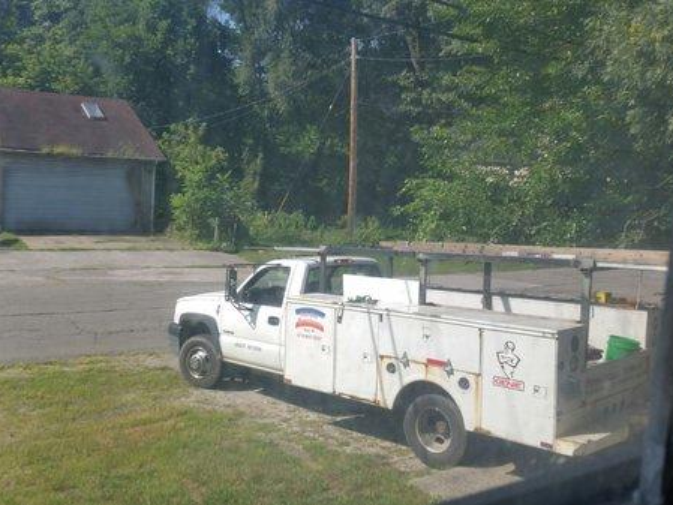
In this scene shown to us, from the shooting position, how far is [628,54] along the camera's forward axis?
1218 cm

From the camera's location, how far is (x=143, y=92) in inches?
821

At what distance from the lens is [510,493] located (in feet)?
7.55

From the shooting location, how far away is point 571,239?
13.1m

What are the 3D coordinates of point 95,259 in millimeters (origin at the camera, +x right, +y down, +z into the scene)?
(-5581, 173, 20428)

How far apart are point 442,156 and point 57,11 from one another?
6708 mm

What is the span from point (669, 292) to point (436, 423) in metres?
5.50

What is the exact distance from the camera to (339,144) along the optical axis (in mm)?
22707

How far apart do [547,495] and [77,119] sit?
20.7m

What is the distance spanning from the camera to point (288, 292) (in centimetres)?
901

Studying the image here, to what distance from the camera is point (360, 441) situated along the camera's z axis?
25.1 ft

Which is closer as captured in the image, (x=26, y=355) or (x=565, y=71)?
(x=26, y=355)

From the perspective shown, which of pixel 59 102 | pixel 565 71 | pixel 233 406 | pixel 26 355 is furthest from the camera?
pixel 59 102

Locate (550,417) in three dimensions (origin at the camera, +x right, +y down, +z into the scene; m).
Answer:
(1.53, 1.18, 6.45)

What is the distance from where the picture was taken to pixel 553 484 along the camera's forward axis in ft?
7.93

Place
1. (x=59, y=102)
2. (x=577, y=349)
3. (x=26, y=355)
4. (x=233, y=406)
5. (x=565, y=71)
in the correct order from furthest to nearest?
(x=59, y=102) > (x=565, y=71) > (x=26, y=355) > (x=233, y=406) > (x=577, y=349)

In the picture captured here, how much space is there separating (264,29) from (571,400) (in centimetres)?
739

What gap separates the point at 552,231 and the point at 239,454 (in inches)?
310

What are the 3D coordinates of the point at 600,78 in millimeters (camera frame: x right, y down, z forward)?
(3739, -2467, 12799)

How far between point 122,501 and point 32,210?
16.7 metres

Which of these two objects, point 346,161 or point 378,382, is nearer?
point 378,382

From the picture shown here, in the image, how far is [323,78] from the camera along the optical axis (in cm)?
1864

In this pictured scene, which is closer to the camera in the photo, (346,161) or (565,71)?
(565,71)
